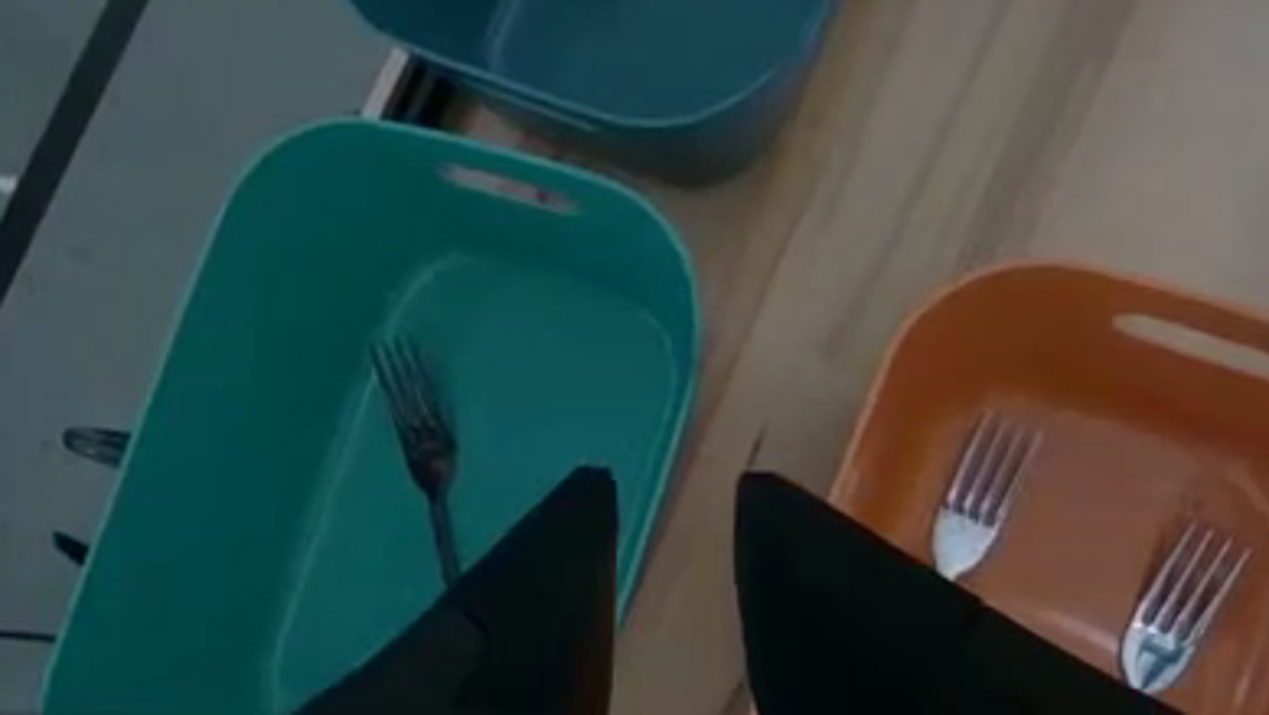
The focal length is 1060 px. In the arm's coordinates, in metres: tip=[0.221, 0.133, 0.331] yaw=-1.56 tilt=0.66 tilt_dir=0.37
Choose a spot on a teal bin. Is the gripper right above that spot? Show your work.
Teal bin: at (406, 233)
Where the gripper would land: (847, 608)
Offset right in the picture ≈ -0.176 m
Offset up in the picture ≈ 0.160 m
Picture right, in the arm's axes = (cos(yaw), sin(yaw)) = (cos(-1.56), sin(-1.56)) = (0.011, -1.000)
Picture up, in the arm's axes = (-sin(yaw), cos(yaw)) = (1.000, 0.011)
Move = offset right × picture right + offset up × picture up = -0.176 × (0.011, -1.000) + 0.160 × (1.000, 0.011) = (0.158, 0.178) m
Target = tip + move = (0.221, 0.133) + (0.158, 0.178) = (0.379, 0.311) m
Distance to move = √(0.158² + 0.178²) = 0.238 m
Lined up (within 0.02 m)? 0.238 ≥ 0.02, so no
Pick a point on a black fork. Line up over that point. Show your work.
Black fork: at (406, 373)
Where the gripper would land: (847, 608)
Offset right in the picture ≈ -0.190 m
Offset up in the picture ≈ 0.105 m
Picture right, in the arm's axes = (cos(yaw), sin(yaw)) = (cos(-1.56), sin(-1.56)) = (0.011, -1.000)
Picture up, in the arm's axes = (-sin(yaw), cos(yaw)) = (1.000, 0.011)
Move = offset right × picture right + offset up × picture up = -0.190 × (0.011, -1.000) + 0.105 × (1.000, 0.011) = (0.103, 0.191) m
Target = tip + move = (0.221, 0.133) + (0.103, 0.191) = (0.324, 0.324) m
Distance to move = √(0.103² + 0.191²) = 0.217 m
Already lined up (within 0.02 m)? 0.217 ≥ 0.02, so no
